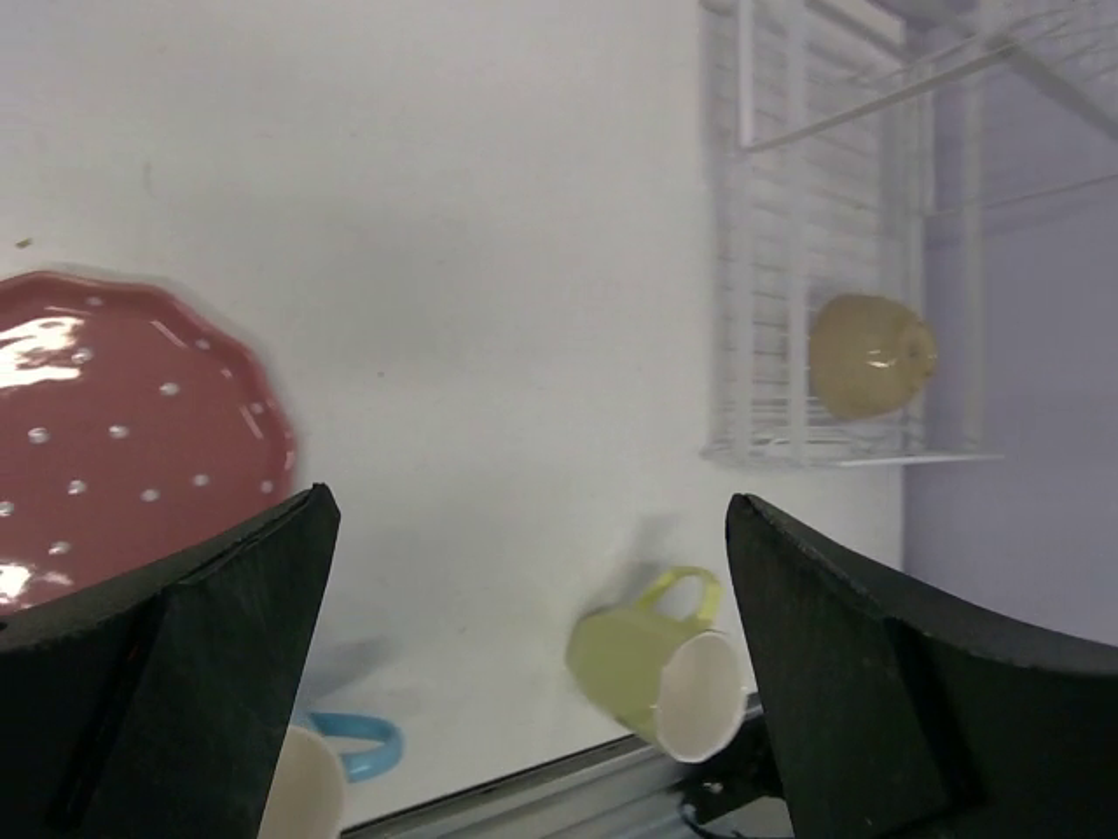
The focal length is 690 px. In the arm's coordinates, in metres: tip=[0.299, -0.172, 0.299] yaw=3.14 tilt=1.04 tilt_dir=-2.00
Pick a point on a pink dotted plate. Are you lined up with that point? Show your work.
Pink dotted plate: at (145, 432)
Spot straight below the gripper: (260, 463)
Offset right in the picture ≈ -0.056 m
Offset up in the picture ≈ 0.017 m
Picture right, in the arm's axes = (cos(yaw), sin(yaw)) = (cos(3.14), sin(3.14)) = (-1.000, 0.002)
Picture up, in the arm's axes = (-sin(yaw), cos(yaw)) = (-0.002, -1.000)
Move = offset right × picture right + offset up × picture up = -0.056 × (-1.000, 0.002) + 0.017 × (-0.002, -1.000) = (0.056, -0.017) m
Goal = tip + move = (0.299, -0.172) + (0.056, -0.017) = (0.355, -0.189) m
Length of the move = √(0.056² + (-0.017)²) = 0.059 m
Lined up (within 0.02 m)? 0.059 ≥ 0.02, so no
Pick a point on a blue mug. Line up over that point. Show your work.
Blue mug: at (362, 764)
Spot straight below the gripper: (260, 463)
Offset right in the picture ≈ 0.032 m
Offset up in the picture ≈ -0.143 m
Picture right, in the arm's axes = (cos(yaw), sin(yaw)) = (cos(3.14), sin(3.14)) = (-1.000, 0.002)
Picture up, in the arm's axes = (-sin(yaw), cos(yaw)) = (-0.002, -1.000)
Move = offset right × picture right + offset up × picture up = 0.032 × (-1.000, 0.002) + (-0.143) × (-0.002, -1.000) = (-0.032, 0.143) m
Goal = tip + move = (0.299, -0.172) + (-0.032, 0.143) = (0.267, -0.029) m
Length of the move = √((-0.032)² + 0.143²) = 0.147 m
Lined up to begin with (within 0.02 m)? 0.147 ≥ 0.02, so no
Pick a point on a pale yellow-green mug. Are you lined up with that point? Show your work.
Pale yellow-green mug: at (666, 673)
Spot straight below the gripper: (260, 463)
Offset right in the picture ≈ 0.214 m
Offset up in the picture ≈ -0.128 m
Picture right, in the arm's axes = (cos(yaw), sin(yaw)) = (cos(3.14), sin(3.14)) = (-1.000, 0.002)
Picture up, in the arm's axes = (-sin(yaw), cos(yaw)) = (-0.002, -1.000)
Move = offset right × picture right + offset up × picture up = 0.214 × (-1.000, 0.002) + (-0.128) × (-0.002, -1.000) = (-0.214, 0.128) m
Goal = tip + move = (0.299, -0.172) + (-0.214, 0.128) = (0.085, -0.044) m
Length of the move = √((-0.214)² + 0.128²) = 0.249 m
Lined up (within 0.02 m)? 0.249 ≥ 0.02, so no
